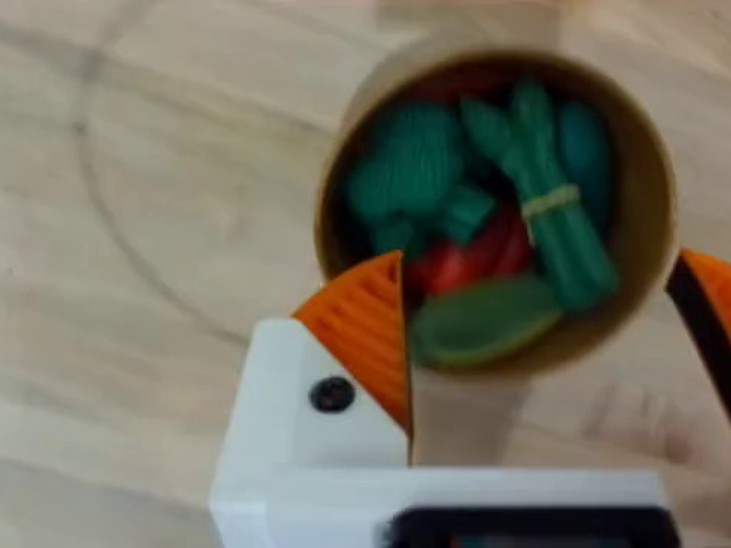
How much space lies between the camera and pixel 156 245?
334 millimetres

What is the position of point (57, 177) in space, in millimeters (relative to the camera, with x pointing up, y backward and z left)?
(54, -324, 173)

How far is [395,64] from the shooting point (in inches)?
11.60

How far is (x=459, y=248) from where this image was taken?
261 millimetres

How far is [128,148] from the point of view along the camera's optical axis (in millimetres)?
317

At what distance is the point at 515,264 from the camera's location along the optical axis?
0.261 m

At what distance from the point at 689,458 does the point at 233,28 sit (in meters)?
0.377

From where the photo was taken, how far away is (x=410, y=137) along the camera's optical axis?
0.245 metres

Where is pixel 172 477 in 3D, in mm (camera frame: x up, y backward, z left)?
(-134, -374, 127)

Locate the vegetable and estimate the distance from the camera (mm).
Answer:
(413, 174), 244 mm

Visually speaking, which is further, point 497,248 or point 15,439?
point 15,439

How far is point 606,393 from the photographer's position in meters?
0.342

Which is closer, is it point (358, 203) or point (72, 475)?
point (358, 203)

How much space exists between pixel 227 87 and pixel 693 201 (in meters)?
0.267

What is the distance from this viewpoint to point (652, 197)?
0.230 m

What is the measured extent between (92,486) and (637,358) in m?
0.365

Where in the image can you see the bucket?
(337, 198)

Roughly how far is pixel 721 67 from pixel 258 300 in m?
0.289
